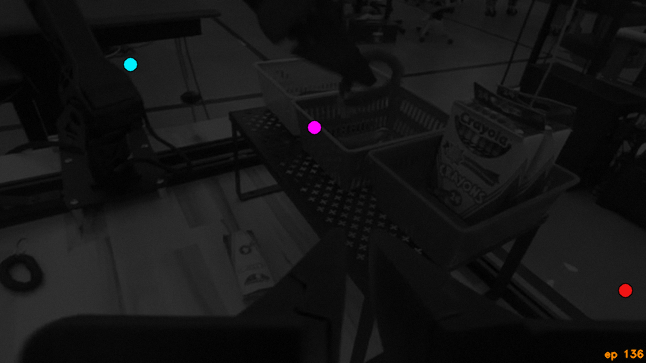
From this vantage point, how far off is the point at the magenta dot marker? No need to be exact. 14 inches.
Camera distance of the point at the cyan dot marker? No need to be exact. 126 inches.
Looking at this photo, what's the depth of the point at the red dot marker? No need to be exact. 63 inches.
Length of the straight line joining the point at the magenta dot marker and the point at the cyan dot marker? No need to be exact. 135 inches.
